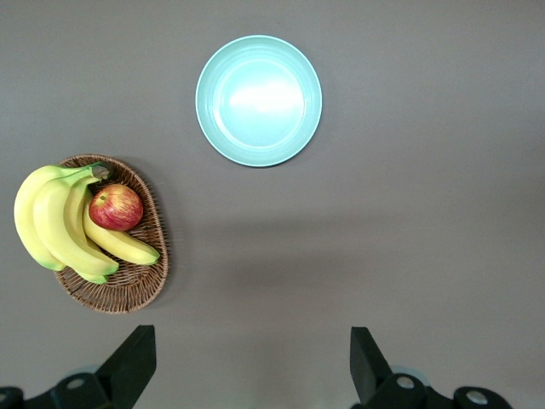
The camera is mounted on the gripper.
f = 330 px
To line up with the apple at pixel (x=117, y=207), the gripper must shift left.
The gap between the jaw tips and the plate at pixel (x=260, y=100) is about 43.3 centimeters.
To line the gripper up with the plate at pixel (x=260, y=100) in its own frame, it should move 1.4 centimeters left and 20.2 centimeters up.
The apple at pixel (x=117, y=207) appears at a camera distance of 51.2 centimeters.
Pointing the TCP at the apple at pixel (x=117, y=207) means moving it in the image up.
